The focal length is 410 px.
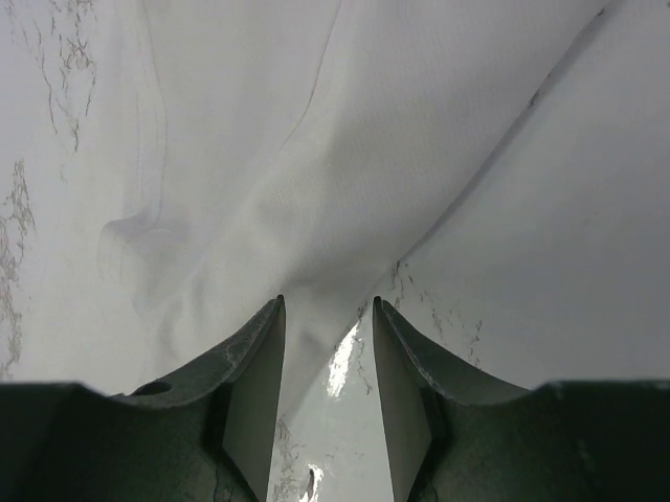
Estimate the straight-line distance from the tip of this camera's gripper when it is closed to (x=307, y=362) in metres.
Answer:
0.048

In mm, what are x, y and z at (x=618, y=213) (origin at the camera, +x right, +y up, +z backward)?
(89, 12, -126)

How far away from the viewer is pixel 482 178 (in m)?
0.144

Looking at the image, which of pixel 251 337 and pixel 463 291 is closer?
pixel 251 337

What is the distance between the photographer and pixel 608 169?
12.6cm

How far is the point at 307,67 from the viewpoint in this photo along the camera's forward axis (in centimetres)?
17.0

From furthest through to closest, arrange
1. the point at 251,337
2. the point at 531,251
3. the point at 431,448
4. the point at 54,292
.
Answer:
the point at 54,292
the point at 531,251
the point at 251,337
the point at 431,448

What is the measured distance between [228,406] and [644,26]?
15.0 centimetres

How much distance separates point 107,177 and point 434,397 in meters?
0.239

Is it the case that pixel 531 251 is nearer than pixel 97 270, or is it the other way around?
pixel 531 251

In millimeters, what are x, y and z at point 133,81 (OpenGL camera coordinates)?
(-107, 92, -218)

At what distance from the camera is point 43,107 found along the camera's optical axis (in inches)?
10.24

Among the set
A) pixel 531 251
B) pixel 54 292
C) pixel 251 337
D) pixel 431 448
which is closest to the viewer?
pixel 431 448

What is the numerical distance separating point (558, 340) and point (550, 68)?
0.292ft

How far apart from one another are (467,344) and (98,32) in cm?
25.2

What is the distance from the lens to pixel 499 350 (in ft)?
0.485

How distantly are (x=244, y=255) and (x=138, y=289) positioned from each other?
8.4 cm

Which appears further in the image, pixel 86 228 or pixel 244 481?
pixel 86 228

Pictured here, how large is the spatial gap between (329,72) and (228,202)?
0.255ft

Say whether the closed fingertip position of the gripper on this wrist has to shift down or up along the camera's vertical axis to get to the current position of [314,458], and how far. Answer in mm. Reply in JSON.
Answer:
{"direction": "down", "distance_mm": 77}

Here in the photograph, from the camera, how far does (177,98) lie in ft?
0.674

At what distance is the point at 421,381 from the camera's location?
76mm

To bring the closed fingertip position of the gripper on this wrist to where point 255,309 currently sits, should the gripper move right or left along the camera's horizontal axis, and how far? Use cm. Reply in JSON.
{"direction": "left", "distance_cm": 3.4}

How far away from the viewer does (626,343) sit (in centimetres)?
12.9

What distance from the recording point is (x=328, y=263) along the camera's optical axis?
168 mm

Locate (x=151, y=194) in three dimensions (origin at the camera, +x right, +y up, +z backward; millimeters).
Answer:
(-99, 32, -222)

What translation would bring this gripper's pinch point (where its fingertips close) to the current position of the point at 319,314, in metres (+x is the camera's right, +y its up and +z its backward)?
(-0.004, -0.006, -0.030)
